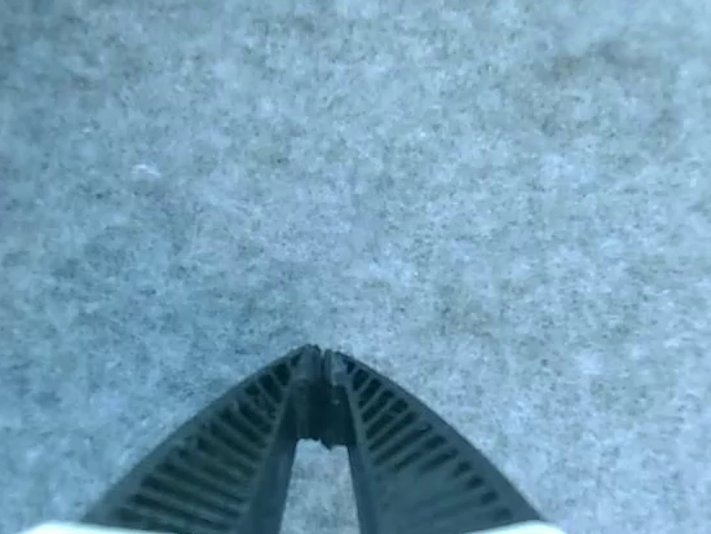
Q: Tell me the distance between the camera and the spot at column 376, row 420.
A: 0.103 metres
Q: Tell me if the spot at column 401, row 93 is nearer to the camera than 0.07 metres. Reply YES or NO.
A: NO
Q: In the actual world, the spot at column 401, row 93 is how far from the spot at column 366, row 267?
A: 0.045 metres
